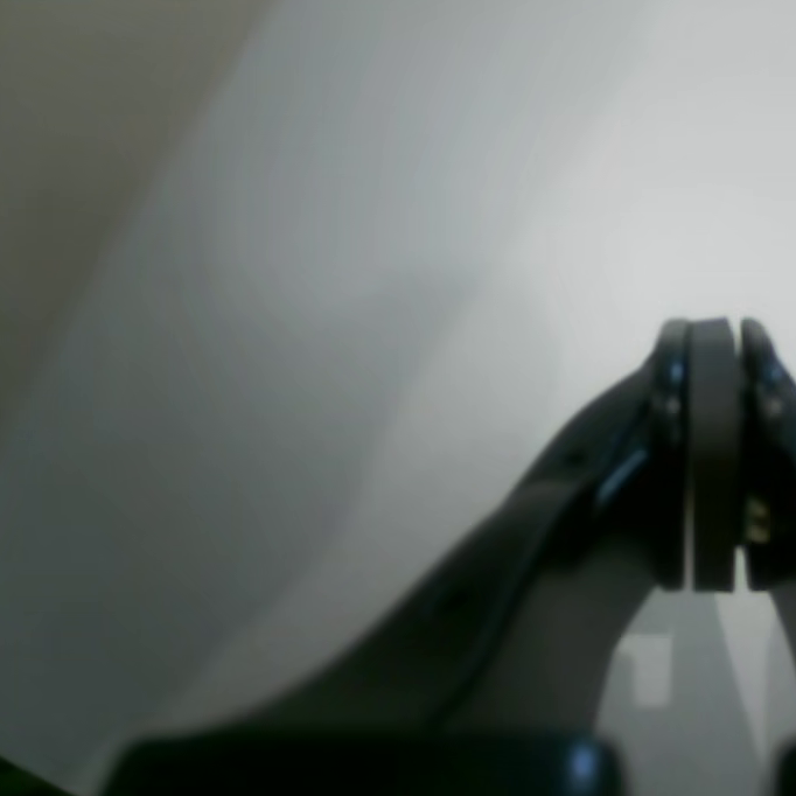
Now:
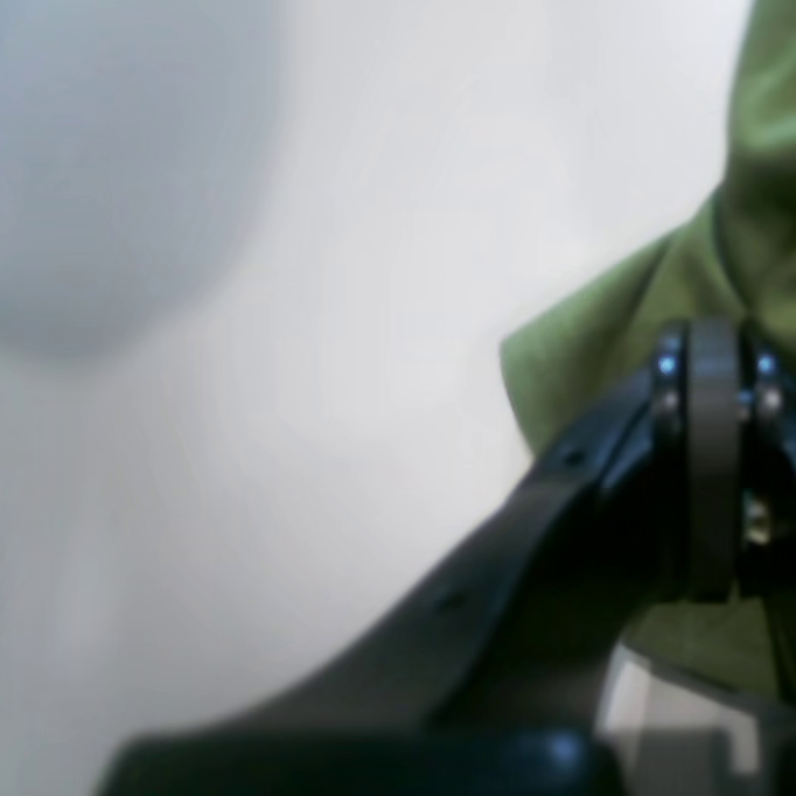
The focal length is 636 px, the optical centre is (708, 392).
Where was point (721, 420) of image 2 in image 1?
moved
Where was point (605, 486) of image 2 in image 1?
on the gripper
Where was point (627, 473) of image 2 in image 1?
on the gripper
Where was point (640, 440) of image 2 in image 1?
on the gripper
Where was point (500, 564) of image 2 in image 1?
on the gripper
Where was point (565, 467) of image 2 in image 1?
on the gripper
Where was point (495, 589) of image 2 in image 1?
on the gripper
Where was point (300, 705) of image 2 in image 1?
on the gripper
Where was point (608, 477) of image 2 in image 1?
on the gripper
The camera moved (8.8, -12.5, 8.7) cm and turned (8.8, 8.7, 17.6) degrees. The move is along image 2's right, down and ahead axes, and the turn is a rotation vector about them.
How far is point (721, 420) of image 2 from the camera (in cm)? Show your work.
Same point in image 1: it moved, so can't triangulate
Depth by eye ≈ 9.5 cm
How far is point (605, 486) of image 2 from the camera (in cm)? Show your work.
Same point in image 1: it moves with the camera, so can't triangulate
Depth by eye ≈ 8.2 cm
